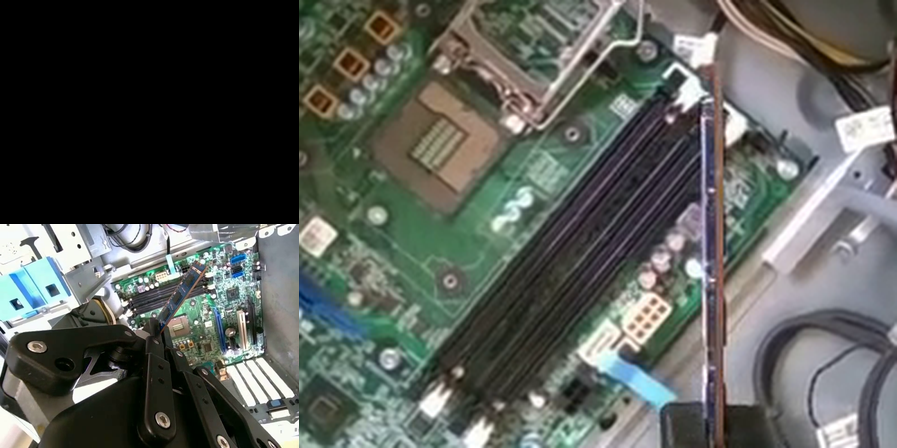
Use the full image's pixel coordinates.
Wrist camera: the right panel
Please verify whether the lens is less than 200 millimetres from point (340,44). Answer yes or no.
no

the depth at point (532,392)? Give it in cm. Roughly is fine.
Looks like 35 centimetres.

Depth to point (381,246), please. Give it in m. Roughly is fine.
0.36 metres, roughly.

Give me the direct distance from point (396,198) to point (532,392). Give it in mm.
My estimate is 91 millimetres.

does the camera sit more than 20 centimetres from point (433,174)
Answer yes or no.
yes

